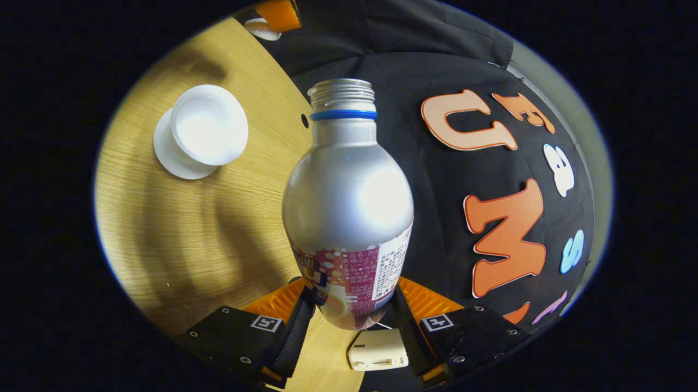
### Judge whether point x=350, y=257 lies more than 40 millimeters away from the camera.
Yes.

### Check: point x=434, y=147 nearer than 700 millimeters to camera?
Yes.

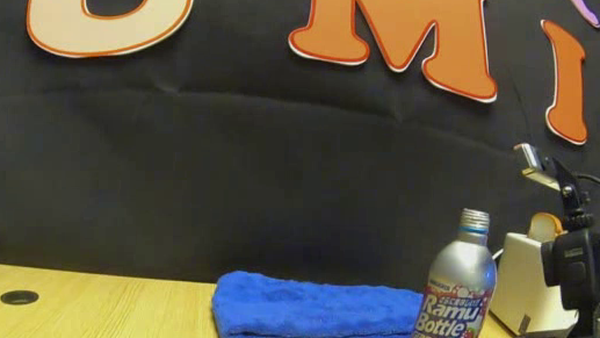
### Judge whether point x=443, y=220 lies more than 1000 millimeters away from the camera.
No.

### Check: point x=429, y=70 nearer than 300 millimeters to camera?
No.

